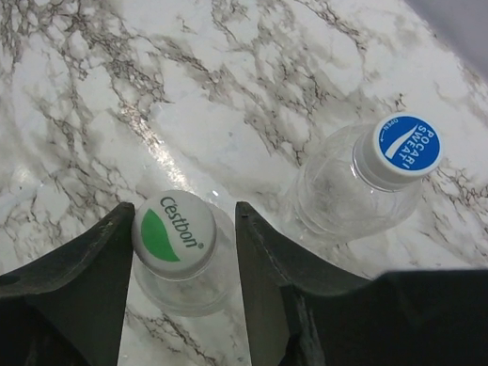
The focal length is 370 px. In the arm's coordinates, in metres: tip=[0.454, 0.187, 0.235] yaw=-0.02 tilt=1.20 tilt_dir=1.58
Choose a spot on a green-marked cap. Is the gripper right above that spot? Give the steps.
Green-marked cap: at (173, 234)
Spot straight below the gripper: (183, 211)
Gap right in the picture ≈ -0.004 m
Gap up in the picture ≈ -0.010 m
Picture right, in the arm's axes = (cos(yaw), sin(yaw)) = (cos(-0.02), sin(-0.02)) = (1.000, -0.020)
Picture up, in the arm's axes = (-sin(yaw), cos(yaw)) = (0.020, 1.000)
Move = gap right × picture right + gap up × picture up = -0.004 × (1.000, -0.020) + (-0.010) × (0.020, 1.000) = (-0.004, -0.010) m
Target = tip + move = (0.454, 0.187) + (-0.004, -0.010) = (0.450, 0.177) m
Distance to move = √((-0.004)² + (-0.010)²) = 0.011 m
Lined up (within 0.02 m)? 0.011 < 0.02, so yes
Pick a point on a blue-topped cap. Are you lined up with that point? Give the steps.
Blue-topped cap: at (403, 147)
Spot straight below the gripper: (183, 211)
Gap right in the picture ≈ 0.091 m
Gap up in the picture ≈ 0.024 m
Picture right, in the arm's axes = (cos(yaw), sin(yaw)) = (cos(-0.02), sin(-0.02)) = (1.000, -0.020)
Picture up, in the arm's axes = (-sin(yaw), cos(yaw)) = (0.020, 1.000)
Move = gap right × picture right + gap up × picture up = 0.091 × (1.000, -0.020) + 0.024 × (0.020, 1.000) = (0.091, 0.022) m
Target = tip + move = (0.454, 0.187) + (0.091, 0.022) = (0.545, 0.209) m
Distance to move = √(0.091² + 0.022²) = 0.094 m
Lined up (within 0.02 m)? 0.094 ≥ 0.02, so no
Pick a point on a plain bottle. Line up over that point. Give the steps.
Plain bottle: at (345, 197)
Spot straight below the gripper: (183, 211)
Gap right in the picture ≈ 0.079 m
Gap up in the picture ≈ 0.014 m
Picture right, in the arm's axes = (cos(yaw), sin(yaw)) = (cos(-0.02), sin(-0.02)) = (1.000, -0.020)
Picture up, in the arm's axes = (-sin(yaw), cos(yaw)) = (0.020, 1.000)
Move = gap right × picture right + gap up × picture up = 0.079 × (1.000, -0.020) + 0.014 × (0.020, 1.000) = (0.079, 0.012) m
Target = tip + move = (0.454, 0.187) + (0.079, 0.012) = (0.533, 0.199) m
Distance to move = √(0.079² + 0.012²) = 0.080 m
Already lined up (within 0.02 m)? 0.080 ≥ 0.02, so no
